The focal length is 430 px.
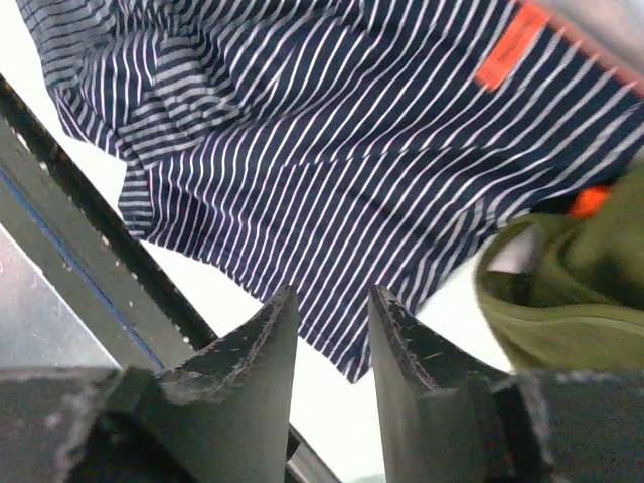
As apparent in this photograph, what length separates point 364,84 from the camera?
0.617ft

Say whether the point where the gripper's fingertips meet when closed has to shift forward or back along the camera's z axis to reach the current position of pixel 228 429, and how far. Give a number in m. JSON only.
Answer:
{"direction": "back", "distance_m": 0.097}

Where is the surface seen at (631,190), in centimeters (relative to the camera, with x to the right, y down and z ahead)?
(9.8, -1.6, 13.3)

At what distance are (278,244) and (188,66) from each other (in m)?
0.105

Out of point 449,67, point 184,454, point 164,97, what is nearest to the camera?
point 184,454

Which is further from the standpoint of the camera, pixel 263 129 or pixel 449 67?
pixel 263 129

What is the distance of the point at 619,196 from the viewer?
0.445 feet

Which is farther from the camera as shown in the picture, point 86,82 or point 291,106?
point 86,82

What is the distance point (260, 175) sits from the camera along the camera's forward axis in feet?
0.806

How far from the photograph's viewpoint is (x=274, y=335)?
9.8cm

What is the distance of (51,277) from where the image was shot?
415mm

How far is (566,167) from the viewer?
157 mm

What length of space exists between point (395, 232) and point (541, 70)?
9.5cm

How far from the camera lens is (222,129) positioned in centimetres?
22.8

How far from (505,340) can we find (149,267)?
276 mm

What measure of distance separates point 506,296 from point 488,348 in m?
0.068

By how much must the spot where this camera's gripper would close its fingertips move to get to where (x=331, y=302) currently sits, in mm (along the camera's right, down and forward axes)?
(2, 18, 109)

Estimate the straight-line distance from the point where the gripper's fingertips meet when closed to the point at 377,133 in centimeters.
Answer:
8.3

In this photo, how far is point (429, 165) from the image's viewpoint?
0.190m

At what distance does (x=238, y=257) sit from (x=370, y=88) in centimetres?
14.1

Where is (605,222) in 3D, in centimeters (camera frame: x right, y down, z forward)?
(9.4, -0.6, 14.0)

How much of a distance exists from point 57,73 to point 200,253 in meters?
0.144

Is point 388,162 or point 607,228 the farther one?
point 388,162

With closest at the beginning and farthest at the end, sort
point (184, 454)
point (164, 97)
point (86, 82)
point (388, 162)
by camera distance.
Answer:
point (184, 454), point (388, 162), point (164, 97), point (86, 82)

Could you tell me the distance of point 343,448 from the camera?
1.050ft

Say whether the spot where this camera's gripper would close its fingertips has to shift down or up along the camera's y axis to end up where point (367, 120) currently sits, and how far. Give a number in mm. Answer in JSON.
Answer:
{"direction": "up", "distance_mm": 72}

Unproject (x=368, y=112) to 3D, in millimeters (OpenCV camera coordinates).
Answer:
(21, -57, 191)
